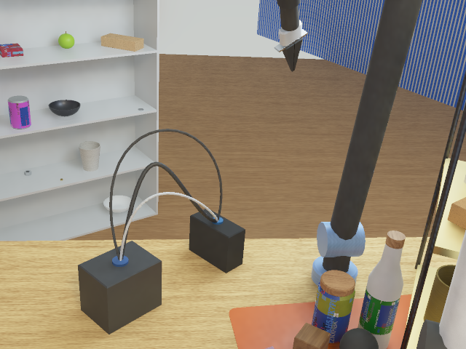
- width (the jar) (centimeters): 6
- the jar estimated length (centimeters): 11
- camera range to the bottle (centimeters): 96
